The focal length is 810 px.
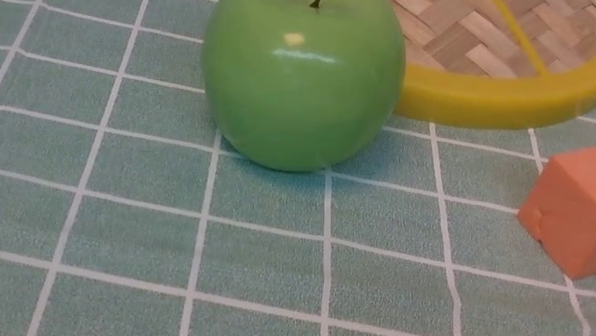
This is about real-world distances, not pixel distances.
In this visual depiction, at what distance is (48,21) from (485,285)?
22.4cm

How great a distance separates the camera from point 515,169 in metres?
0.370

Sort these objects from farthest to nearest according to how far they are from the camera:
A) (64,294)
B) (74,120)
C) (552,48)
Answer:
(552,48) > (74,120) > (64,294)

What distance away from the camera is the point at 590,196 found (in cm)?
31.1

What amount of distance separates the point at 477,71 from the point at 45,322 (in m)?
0.230

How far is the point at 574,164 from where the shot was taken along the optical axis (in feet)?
1.055

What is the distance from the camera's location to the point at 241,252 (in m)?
0.291

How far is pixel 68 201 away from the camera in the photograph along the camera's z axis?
0.944ft

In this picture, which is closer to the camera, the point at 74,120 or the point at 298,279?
the point at 298,279

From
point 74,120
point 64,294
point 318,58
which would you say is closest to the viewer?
point 64,294

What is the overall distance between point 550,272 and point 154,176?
15.7cm

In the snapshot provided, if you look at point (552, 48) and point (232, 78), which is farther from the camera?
point (552, 48)

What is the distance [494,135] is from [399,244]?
9.7cm

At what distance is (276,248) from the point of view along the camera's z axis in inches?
11.69

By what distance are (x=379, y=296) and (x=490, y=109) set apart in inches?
4.94

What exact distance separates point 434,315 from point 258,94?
0.100 m

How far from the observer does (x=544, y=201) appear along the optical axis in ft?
1.079

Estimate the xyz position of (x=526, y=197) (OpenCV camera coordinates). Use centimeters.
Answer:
(9.5, 1.3, 35.7)

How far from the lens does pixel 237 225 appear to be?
0.301 m

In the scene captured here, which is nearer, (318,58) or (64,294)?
(64,294)

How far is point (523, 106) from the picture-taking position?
0.384m

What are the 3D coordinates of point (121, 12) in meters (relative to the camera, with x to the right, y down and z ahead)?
(-0.085, -0.075, 0.390)

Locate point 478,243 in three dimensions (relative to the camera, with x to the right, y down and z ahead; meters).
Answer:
(0.070, 0.030, 0.327)
